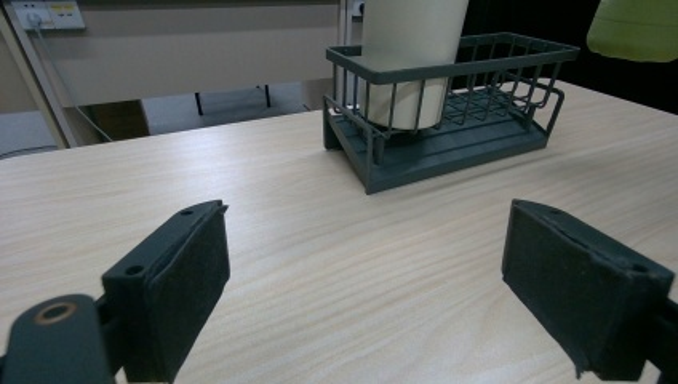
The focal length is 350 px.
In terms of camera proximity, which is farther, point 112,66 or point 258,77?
point 258,77

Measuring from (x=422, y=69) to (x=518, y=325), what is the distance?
0.609ft

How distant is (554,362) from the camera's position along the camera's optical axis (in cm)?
18.1

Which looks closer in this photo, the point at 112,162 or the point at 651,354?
the point at 651,354

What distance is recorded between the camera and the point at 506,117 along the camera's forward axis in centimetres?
39.0

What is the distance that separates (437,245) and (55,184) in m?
0.341

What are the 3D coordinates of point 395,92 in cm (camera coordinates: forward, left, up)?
(27.3, -4.5, 7.9)

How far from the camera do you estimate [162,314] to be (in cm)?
6.4

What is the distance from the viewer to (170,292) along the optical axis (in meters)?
0.066

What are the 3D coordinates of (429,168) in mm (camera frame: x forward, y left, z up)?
(323, -84, 22)

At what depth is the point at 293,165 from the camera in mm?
349

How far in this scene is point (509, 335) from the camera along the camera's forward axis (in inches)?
7.63

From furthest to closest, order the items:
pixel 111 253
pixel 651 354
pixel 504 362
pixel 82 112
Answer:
pixel 82 112, pixel 111 253, pixel 504 362, pixel 651 354

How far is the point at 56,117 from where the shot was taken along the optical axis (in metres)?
1.306

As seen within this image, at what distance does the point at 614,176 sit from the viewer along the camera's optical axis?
340 mm

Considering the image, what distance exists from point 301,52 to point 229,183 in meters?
1.382

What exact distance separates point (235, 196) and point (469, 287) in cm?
20.1
